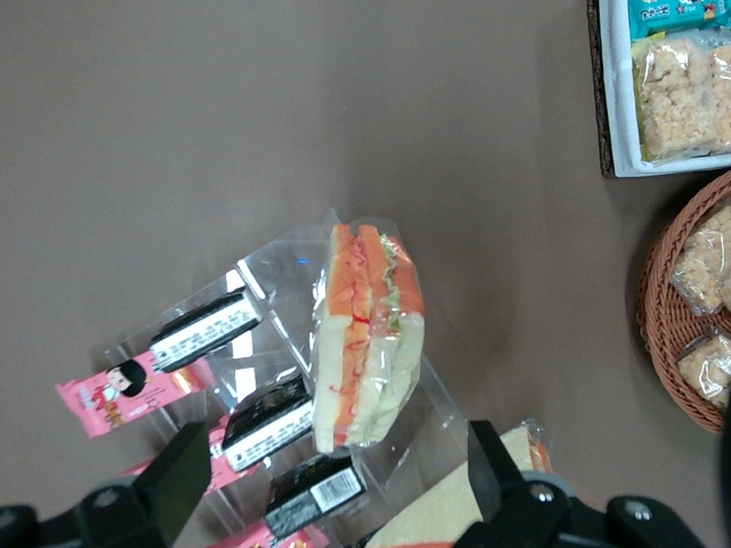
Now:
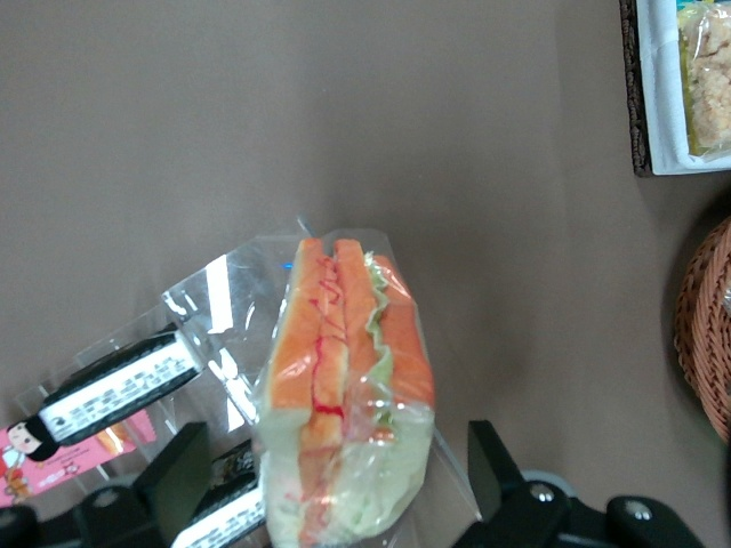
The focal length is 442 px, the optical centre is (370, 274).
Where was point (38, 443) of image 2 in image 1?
[129, 383]
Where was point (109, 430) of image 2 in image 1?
[181, 374]
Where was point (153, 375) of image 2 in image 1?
[227, 322]
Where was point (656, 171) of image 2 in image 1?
[617, 174]
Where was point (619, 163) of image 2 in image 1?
[589, 167]
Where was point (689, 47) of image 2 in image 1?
[640, 73]
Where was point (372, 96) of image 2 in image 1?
[384, 113]
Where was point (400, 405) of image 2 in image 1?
[403, 314]
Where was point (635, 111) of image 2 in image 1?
[602, 123]
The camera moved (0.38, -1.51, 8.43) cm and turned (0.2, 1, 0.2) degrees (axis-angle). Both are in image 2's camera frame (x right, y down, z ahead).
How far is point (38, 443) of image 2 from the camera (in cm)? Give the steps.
In image 1: (129, 383)
Lens distortion: small
Corrected for the turn = (129, 383) rotated by (-0.2, -1, -0.2) degrees = (119, 387)
Disparity in x = 119 - 38 = 81 px
Pixels from centre = 119 - 370 = -251 px
Depth = (focal length * move right - pixels from centre * move ahead) / disparity = (442 * 0.38 - (-251) * 8.43) / 81 = (167.96 - (-2115.93)) / 81 = 2283.89 / 81 = 28.2 cm
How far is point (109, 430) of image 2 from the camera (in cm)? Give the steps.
In image 1: (181, 374)
Lens distortion: small
Corrected for the turn = (181, 374) rotated by (-0.2, -1, -0.2) degrees = (172, 377)
Disparity in x = 172 - 109 = 63 px
Pixels from centre = 172 - 370 = -198 px
Depth = (focal length * move right - pixels from centre * move ahead) / disparity = (442 * 0.38 - (-198) * 8.43) / 63 = (167.96 - (-1669.14)) / 63 = 1837.1 / 63 = 29.2 cm
